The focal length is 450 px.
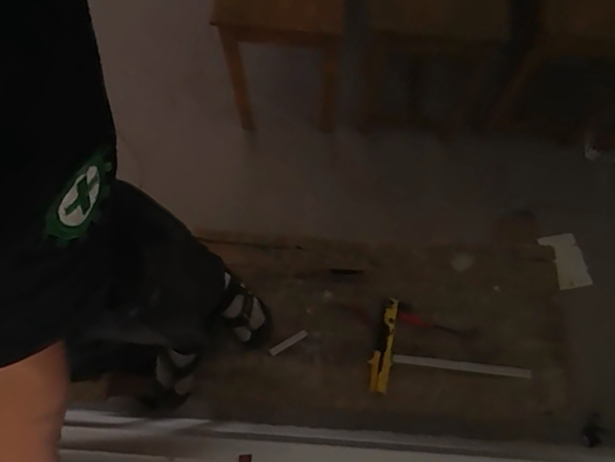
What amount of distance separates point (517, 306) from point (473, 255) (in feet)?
0.61

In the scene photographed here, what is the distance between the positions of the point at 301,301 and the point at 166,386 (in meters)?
0.41

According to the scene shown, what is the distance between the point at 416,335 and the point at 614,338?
4.096 ft

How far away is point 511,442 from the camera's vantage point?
5.514 ft

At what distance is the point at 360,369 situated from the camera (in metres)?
1.17

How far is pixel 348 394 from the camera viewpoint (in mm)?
1161

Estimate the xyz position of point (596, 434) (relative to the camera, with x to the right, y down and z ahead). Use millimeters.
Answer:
(1167, 822, 1811)

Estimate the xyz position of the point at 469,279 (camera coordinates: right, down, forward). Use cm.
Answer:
(44.3, 13.3, 122.2)

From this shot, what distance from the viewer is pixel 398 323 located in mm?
1186

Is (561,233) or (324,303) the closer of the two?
(324,303)

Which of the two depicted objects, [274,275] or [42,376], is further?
[274,275]

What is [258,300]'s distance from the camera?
1224 millimetres

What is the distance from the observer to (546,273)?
49.36 inches

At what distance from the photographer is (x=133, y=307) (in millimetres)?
485

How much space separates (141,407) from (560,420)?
1.64m

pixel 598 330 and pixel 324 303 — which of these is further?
pixel 598 330

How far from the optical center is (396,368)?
46.07 inches

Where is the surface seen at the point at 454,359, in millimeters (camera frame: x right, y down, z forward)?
(386, 338, 1181)

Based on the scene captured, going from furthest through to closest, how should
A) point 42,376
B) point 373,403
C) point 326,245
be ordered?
1. point 326,245
2. point 373,403
3. point 42,376

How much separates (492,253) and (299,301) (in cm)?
55.3

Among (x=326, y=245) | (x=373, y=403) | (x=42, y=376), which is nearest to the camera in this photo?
(x=42, y=376)

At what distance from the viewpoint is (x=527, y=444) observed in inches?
65.29

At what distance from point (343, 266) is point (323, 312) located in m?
0.15
